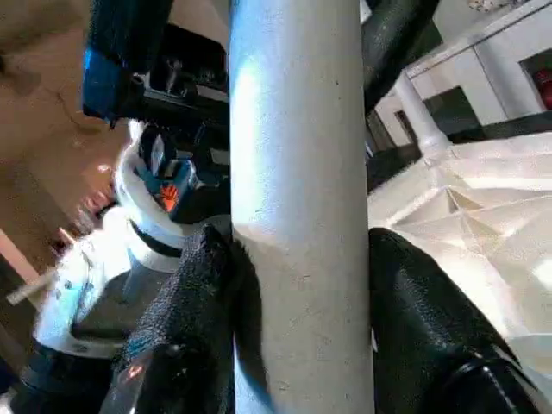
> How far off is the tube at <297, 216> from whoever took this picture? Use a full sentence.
The distance between the camera and the tube at <297, 216> comes out to 89 millimeters.
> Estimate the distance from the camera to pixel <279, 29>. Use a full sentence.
Along the camera's viewing axis, pixel <279, 29> is 94 millimeters out.
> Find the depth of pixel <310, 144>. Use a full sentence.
Relative to the camera, pixel <310, 144> sits at a depth of 91 millimeters.
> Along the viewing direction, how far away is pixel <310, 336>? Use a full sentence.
The distance from the camera to pixel <310, 336> is 86 millimeters.
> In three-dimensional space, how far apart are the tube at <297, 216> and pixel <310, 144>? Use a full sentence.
In the real scene, the tube at <297, 216> and pixel <310, 144> are separated by 19 millimeters, point to point.
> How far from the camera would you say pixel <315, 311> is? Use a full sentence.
The depth of pixel <315, 311> is 87 millimeters.
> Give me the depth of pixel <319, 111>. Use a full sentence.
Seen from the camera, pixel <319, 111> lies at a depth of 92 millimeters.
